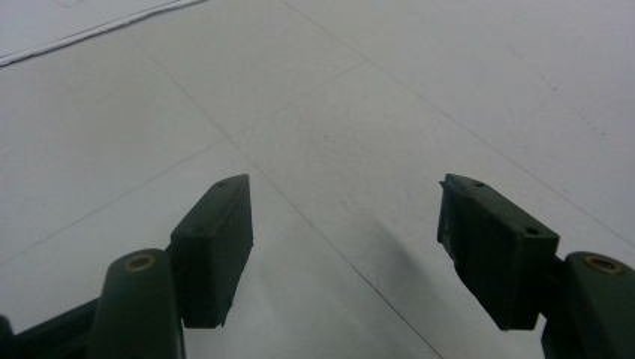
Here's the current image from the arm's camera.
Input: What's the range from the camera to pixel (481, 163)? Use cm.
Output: 15.0 centimetres.
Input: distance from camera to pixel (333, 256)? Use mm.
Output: 119 millimetres.
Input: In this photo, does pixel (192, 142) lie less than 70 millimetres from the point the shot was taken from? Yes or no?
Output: No.
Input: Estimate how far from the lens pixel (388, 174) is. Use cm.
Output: 14.1 centimetres.
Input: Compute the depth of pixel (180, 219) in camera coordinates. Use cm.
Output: 12.0 centimetres.
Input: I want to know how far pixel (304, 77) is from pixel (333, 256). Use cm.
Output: 9.7 centimetres.
